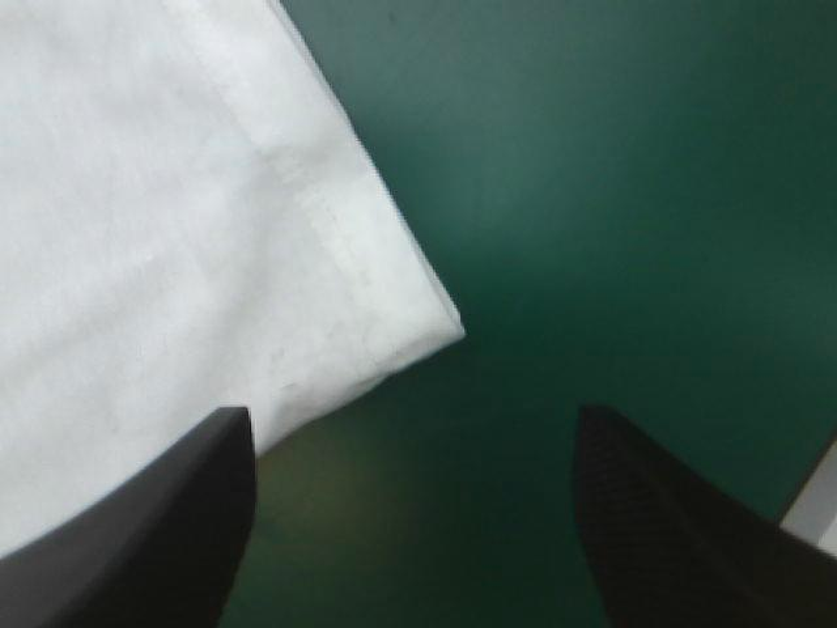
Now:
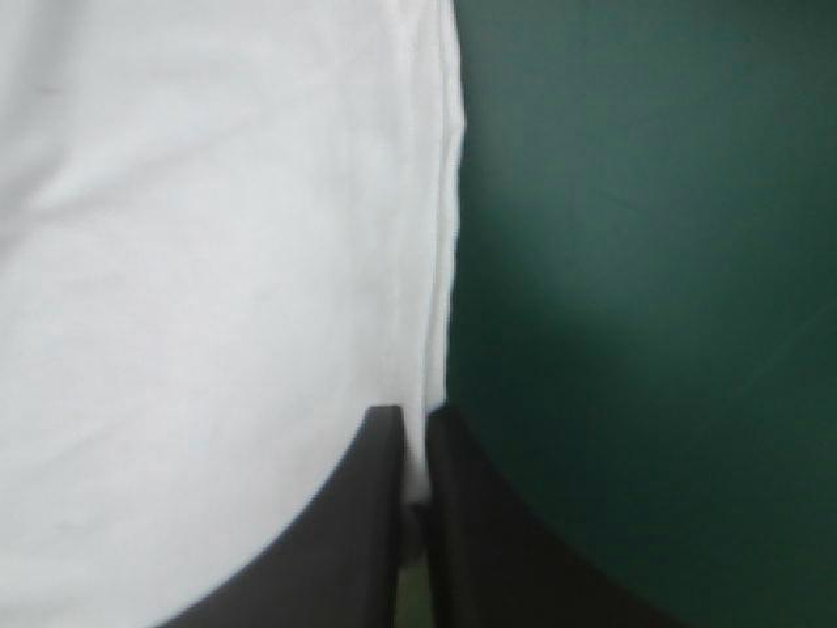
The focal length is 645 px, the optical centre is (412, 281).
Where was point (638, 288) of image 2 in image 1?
[432, 105]
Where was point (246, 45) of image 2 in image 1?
out of view
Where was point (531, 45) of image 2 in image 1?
out of view
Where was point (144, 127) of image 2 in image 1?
out of view
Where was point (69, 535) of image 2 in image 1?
out of view
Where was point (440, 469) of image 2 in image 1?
on the gripper
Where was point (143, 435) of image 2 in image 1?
out of view
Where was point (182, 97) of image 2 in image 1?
out of view
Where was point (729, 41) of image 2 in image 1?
out of view
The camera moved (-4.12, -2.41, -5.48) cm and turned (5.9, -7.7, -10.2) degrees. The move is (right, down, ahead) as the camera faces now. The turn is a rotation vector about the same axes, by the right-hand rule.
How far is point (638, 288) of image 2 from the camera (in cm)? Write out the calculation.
In image 1: (432, 105)
Lens distortion: small
Without the rotation = (432, 105) rotated by (-5.9, 7.7, 10.2) degrees = (543, 186)
Parallax in y = 186 − 288 = -102 px
Pixels from centre = 186 − 281 = -95 px
Depth = (focal length × move down − pixels from centre × move ahead) ÷ parallax = (645 × (-2.41) − (-95) × (-5.48)) ÷ (-102) = (-1554.45 − 520.6) ÷ (-102) = -2075.05 ÷ (-102) = 20.3 cm
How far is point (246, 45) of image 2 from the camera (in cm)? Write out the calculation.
In image 1: out of view, so can't triangulate
Depth by eye ≈ 20.6 cm
